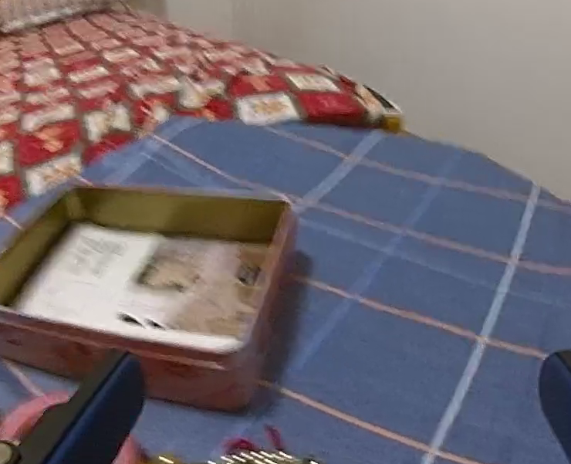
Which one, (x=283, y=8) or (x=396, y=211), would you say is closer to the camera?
(x=396, y=211)

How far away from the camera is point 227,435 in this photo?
0.766ft

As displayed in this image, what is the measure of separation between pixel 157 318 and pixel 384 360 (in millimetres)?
151

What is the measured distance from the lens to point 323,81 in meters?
0.758

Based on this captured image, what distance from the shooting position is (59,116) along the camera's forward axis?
24.23 inches

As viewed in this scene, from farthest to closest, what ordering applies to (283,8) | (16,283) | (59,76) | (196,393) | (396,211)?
(283,8) > (59,76) > (396,211) > (16,283) > (196,393)

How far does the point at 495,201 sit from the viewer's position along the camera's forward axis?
40.3 centimetres

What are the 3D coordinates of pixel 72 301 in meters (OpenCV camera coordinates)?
(-0.158, 0.051, 0.322)

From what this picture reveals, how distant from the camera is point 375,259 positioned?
1.158 ft

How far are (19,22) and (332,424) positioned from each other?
79.75 inches

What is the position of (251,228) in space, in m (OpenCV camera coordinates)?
(-0.026, -0.003, 0.361)

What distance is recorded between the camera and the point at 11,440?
0.628 ft

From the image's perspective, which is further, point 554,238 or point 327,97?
point 327,97

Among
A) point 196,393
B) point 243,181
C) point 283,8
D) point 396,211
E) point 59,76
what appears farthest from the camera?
point 283,8

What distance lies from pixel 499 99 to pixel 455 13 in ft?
1.067

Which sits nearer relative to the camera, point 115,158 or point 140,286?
point 140,286

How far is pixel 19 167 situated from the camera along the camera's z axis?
0.509 meters

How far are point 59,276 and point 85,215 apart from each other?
0.223 ft

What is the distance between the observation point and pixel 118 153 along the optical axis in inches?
19.31

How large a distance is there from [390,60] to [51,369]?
5.611ft

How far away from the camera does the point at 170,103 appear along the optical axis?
61.9 centimetres

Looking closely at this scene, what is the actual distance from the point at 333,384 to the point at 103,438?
0.623ft

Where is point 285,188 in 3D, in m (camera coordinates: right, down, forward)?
(0.000, -0.040, 0.443)
